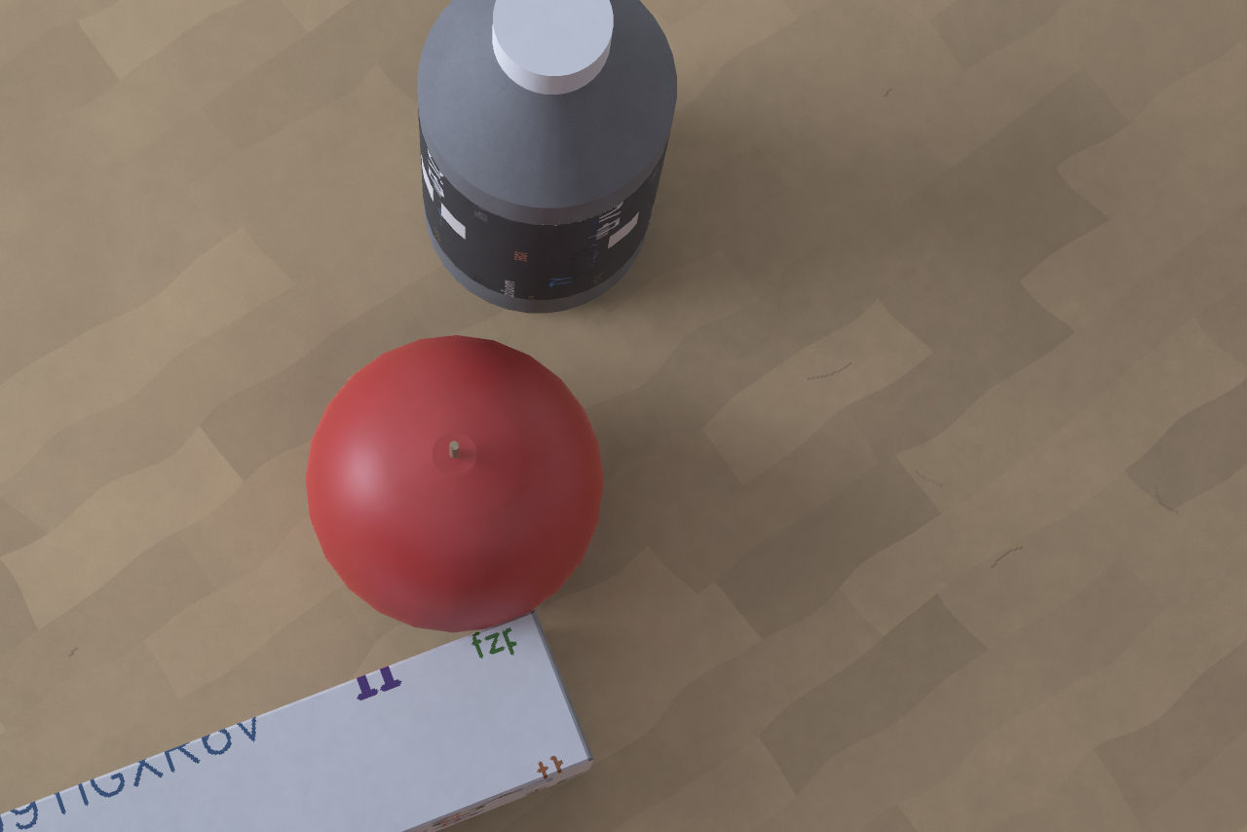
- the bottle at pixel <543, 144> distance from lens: 65.5 cm
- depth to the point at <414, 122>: 78.0 cm
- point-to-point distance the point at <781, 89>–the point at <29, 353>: 24.2 cm
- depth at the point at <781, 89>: 79.0 cm
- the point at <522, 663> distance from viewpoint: 70.6 cm
